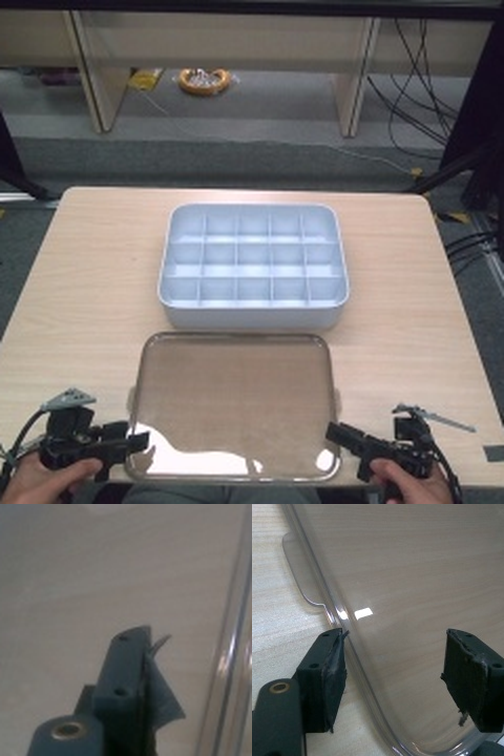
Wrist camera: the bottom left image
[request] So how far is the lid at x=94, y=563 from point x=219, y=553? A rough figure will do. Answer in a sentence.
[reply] distance from the lid at x=94, y=563 to point x=219, y=553 is roughly 8 centimeters
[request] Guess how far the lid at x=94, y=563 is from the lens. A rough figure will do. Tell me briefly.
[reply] The depth at the lid at x=94, y=563 is 22 centimeters.
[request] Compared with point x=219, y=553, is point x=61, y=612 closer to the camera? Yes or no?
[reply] No.
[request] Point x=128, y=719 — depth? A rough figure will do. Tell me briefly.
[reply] Point x=128, y=719 sits 8 centimeters from the camera.
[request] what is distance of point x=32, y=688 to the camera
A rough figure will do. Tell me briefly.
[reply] Point x=32, y=688 has a depth from the camera of 22 centimeters.
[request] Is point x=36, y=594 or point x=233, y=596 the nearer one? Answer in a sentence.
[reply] Looking at point x=36, y=594 and point x=233, y=596, what sits nearer the lens is point x=233, y=596.
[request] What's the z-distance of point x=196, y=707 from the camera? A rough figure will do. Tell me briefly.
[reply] Point x=196, y=707 is at a depth of 13 centimeters.
